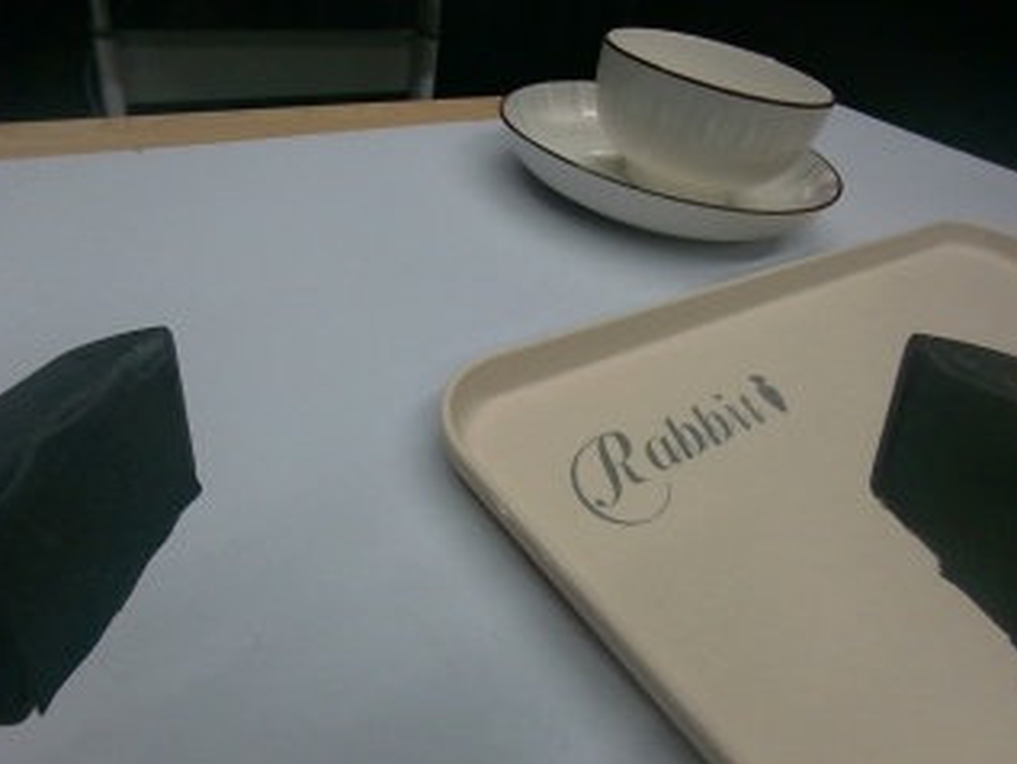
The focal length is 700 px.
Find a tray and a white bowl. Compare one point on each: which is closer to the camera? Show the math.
Tray: pixel (771, 601), depth ~ 17.4 cm
White bowl: pixel (713, 117), depth ~ 30.4 cm
Comparison: 17.4 < 30.4
Closer: tray
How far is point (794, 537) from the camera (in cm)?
19.3
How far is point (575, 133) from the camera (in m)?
0.41
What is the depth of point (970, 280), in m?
0.36
